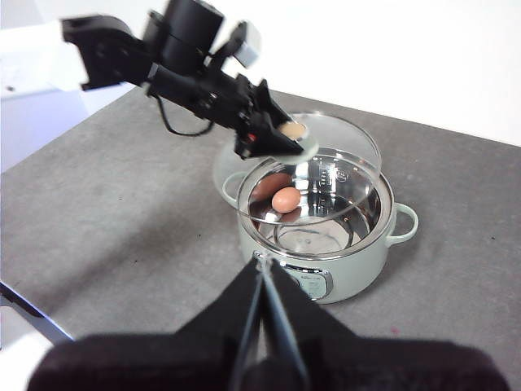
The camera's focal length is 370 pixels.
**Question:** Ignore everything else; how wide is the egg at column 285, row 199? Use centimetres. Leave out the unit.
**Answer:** 5.3

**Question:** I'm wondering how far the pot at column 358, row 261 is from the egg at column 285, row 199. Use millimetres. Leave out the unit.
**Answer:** 180

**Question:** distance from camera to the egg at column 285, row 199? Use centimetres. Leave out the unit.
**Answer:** 63.1

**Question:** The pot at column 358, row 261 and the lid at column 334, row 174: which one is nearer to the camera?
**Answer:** pot

